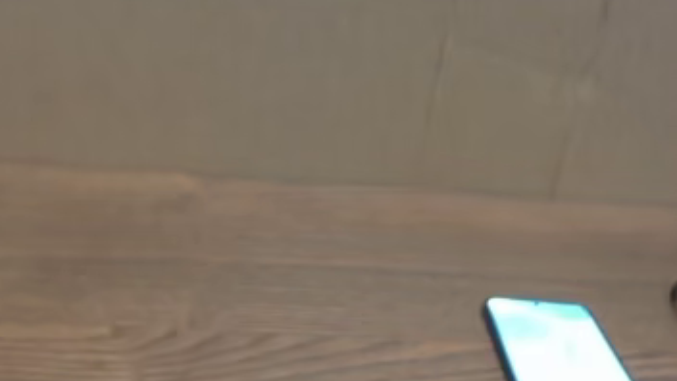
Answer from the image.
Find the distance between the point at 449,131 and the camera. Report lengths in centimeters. 63.3cm or so.
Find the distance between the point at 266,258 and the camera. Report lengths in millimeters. 481mm or so.
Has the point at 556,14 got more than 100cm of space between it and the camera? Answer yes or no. No
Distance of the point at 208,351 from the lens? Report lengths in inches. 14.6in from the camera.
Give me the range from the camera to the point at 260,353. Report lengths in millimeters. Its depth is about 376mm.
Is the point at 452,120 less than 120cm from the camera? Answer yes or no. Yes
